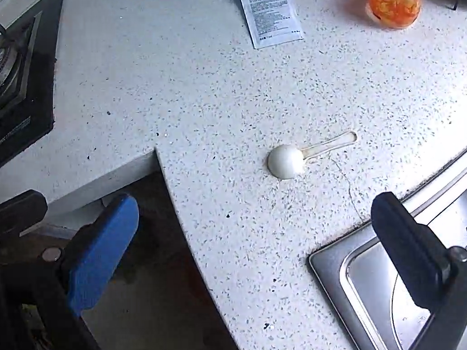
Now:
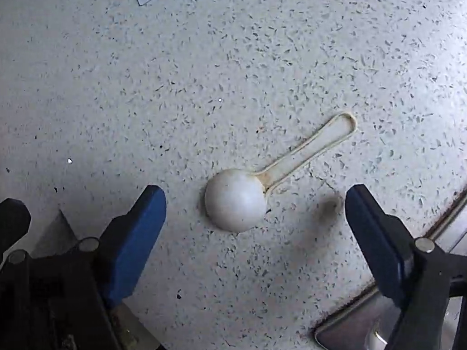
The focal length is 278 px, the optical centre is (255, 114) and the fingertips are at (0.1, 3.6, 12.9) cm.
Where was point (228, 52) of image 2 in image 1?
[301, 89]
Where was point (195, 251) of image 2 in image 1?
[252, 186]
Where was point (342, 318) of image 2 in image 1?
[329, 248]
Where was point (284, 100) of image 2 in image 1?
[324, 119]
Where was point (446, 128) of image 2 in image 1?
[407, 153]
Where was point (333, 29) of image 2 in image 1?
[357, 91]
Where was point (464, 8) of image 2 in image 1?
[435, 96]
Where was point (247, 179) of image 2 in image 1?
[296, 151]
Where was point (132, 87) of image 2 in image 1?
[241, 90]
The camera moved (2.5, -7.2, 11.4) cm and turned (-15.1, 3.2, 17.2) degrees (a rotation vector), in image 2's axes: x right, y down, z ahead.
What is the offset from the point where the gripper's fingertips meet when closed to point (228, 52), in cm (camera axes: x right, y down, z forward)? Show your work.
Match in image 1: (301, 89)
Lens distortion: small
Corrected for the turn = (301, 89) rotated by (15.1, -3.2, -17.2) degrees = (266, 2)
Parallax in y = 2 - 52 = -50 px
Pixels from centre = 2 - 114 = -112 px
Depth = (focal length × move down - pixels from centre × move ahead) / parallax = (278 × (-7.2) - (-112) × 11.4) / (-50) = (-2001.6 - (-1276.8)) / (-50) = -724.8 / (-50) = 14.5 cm
Right of the camera = (x - centre x) × depth / focal length = (228 - 255) × 14.5 / 278 = -1.4 cm
Down from the camera = (y - centre y) × depth / focal length = (52 - 114) × 14.5 / 278 = -3.2 cm
From the fingertips = (right, down, depth) - fingertips = (-1.4, -3.2, 14.5) - (0.1, 3.6, 12.9) = (-1.5, -6.8, 1.6) cm
Between the fingers? no
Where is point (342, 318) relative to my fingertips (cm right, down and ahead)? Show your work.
Match in image 1: (329, 248)
Lens distortion: too large to triangulate
Estimated depth ≈ 11.0 cm
Right of the camera ≈ 4.5 cm
Down from the camera ≈ 10.6 cm
From the fingertips = (right, down, depth) - fingertips = (4.5, 10.6, 11.0) - (0.1, 3.6, 12.9) = (4.4, 7.0, -1.9) cm
Between the fingers? no
